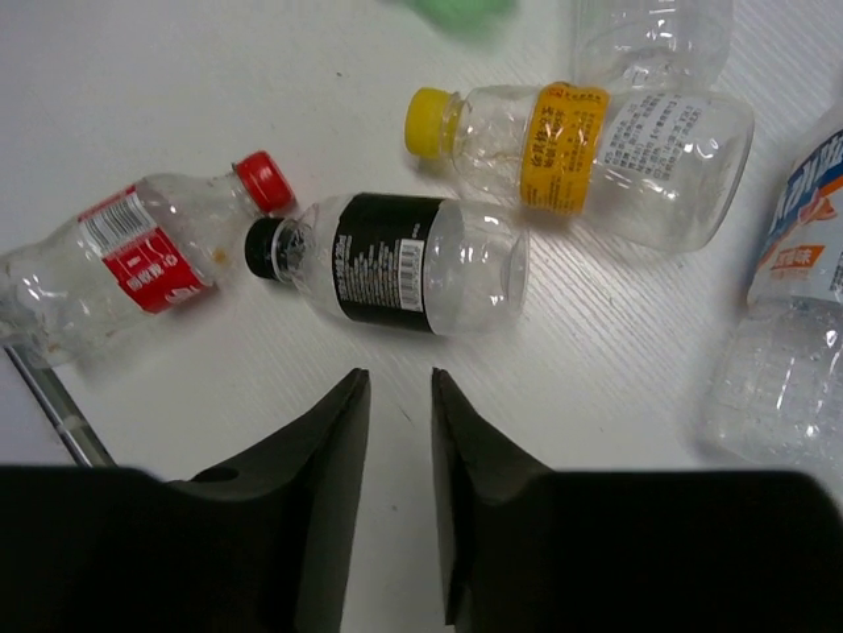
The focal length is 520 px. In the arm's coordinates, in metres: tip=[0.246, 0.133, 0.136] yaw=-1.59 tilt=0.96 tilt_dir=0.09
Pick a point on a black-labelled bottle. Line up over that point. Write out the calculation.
Black-labelled bottle: at (428, 264)
Going straight down, the gripper lands at: (445, 370)
Gap right in the image ≈ 0.000 m
Gap up in the image ≈ 0.044 m
Image right, in the arm's axes = (cos(yaw), sin(yaw)) = (cos(-1.59), sin(-1.59)) = (-0.019, -1.000)
Image up, in the arm's axes = (-sin(yaw), cos(yaw)) = (1.000, -0.019)
Move = gap right × image right + gap up × image up = 0.000 × (-0.019, -1.000) + 0.044 × (1.000, -0.019) = (0.044, -0.001) m
Goal = tip + move = (0.246, 0.133) + (0.044, -0.001) = (0.290, 0.132) m
Distance to move = √(0.044² + (-0.001)²) = 0.044 m
Lined up before the move (within 0.02 m)? 0.044 ≥ 0.02, so no
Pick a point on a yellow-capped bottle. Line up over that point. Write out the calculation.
Yellow-capped bottle: at (646, 164)
Going straight down, the gripper lands at: (445, 370)
Gap right in the image ≈ 0.085 m
Gap up in the image ≈ 0.083 m
Image right, in the arm's axes = (cos(yaw), sin(yaw)) = (cos(-1.59), sin(-1.59)) = (-0.019, -1.000)
Image up, in the arm's axes = (-sin(yaw), cos(yaw)) = (1.000, -0.019)
Move = gap right × image right + gap up × image up = 0.085 × (-0.019, -1.000) + 0.083 × (1.000, -0.019) = (0.081, -0.087) m
Goal = tip + move = (0.246, 0.133) + (0.081, -0.087) = (0.327, 0.046) m
Distance to move = √(0.081² + (-0.087)²) = 0.119 m
Lined up before the move (within 0.02 m)? 0.119 ≥ 0.02, so no
